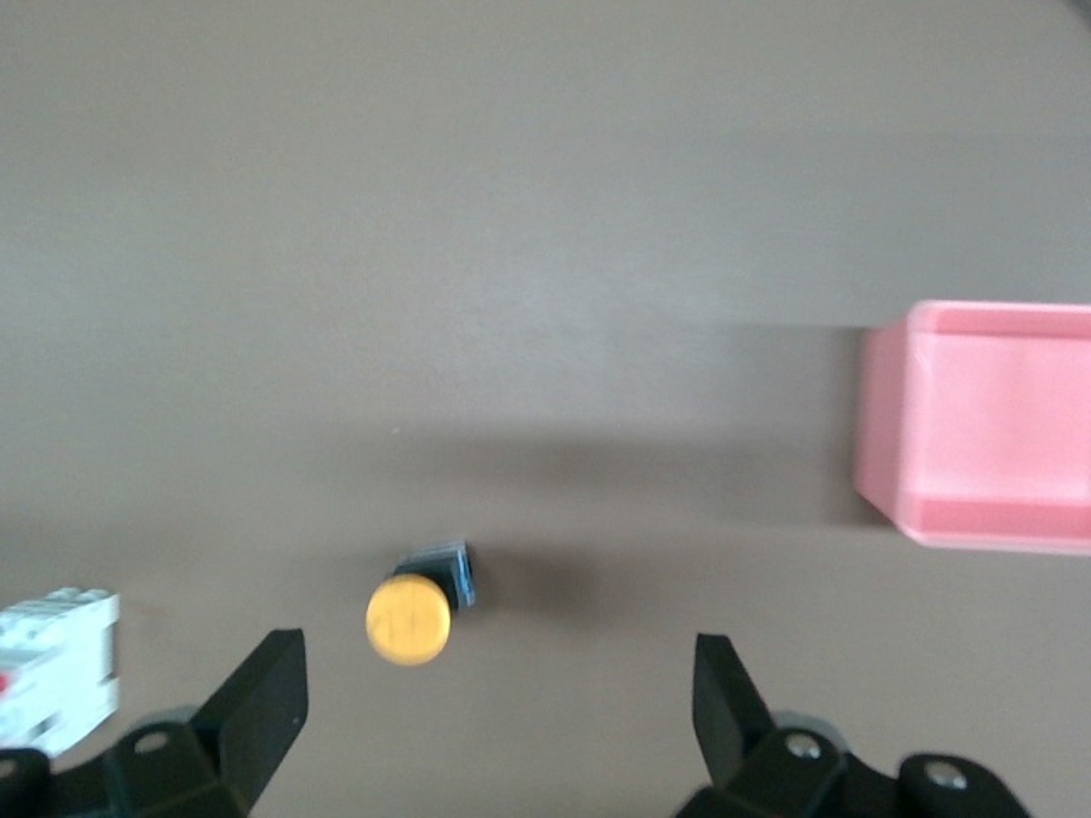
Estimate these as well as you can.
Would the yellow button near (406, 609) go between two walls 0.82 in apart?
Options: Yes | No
No
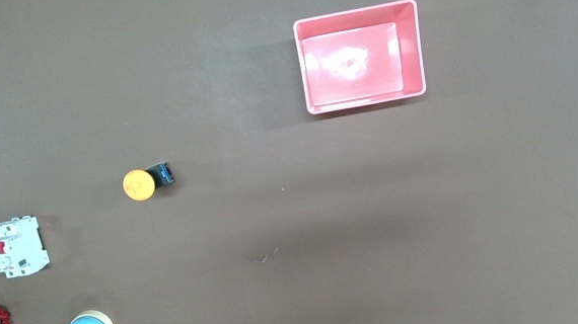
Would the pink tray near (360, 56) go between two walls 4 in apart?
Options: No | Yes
No
